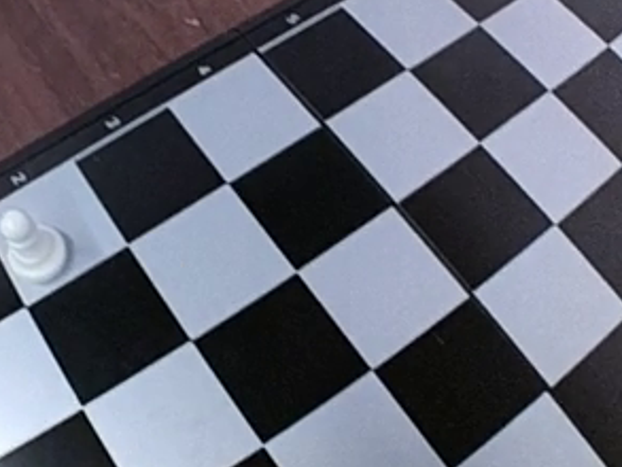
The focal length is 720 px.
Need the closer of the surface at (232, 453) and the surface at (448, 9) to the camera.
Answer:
The surface at (232, 453)
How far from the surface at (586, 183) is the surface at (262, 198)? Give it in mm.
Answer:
About 92 mm
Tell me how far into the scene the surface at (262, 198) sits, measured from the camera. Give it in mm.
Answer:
About 191 mm
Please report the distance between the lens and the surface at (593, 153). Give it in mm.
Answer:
About 201 mm
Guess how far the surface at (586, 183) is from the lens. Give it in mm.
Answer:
About 196 mm
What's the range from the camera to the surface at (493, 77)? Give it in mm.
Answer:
About 211 mm
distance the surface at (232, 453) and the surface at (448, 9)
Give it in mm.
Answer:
About 149 mm
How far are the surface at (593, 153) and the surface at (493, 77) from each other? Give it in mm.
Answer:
About 38 mm
